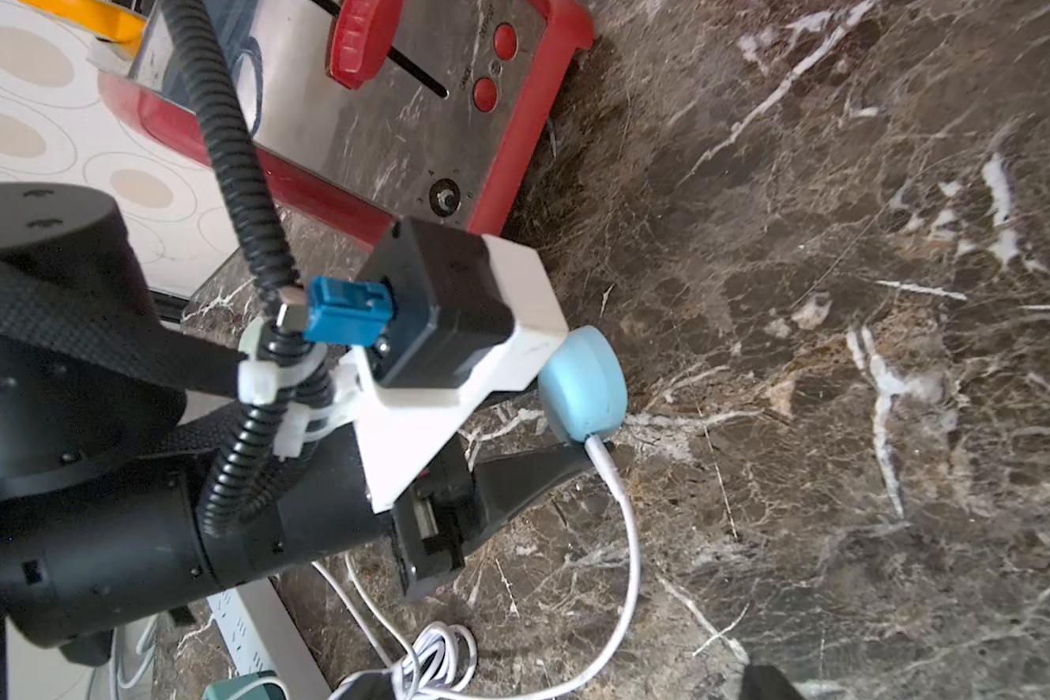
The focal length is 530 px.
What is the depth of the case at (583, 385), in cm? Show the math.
Physical size ≈ 3.7 cm
Edges: (541, 402), (621, 371)
Apparent size = √((621 − 541)² + (402 − 371)²) = 86 px
Depth = focal length × physical size ÷ apparent size = 530 × 3.7 ÷ 86 = 22.8 cm
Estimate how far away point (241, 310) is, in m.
0.63
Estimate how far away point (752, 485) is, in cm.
23.5
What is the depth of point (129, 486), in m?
0.16
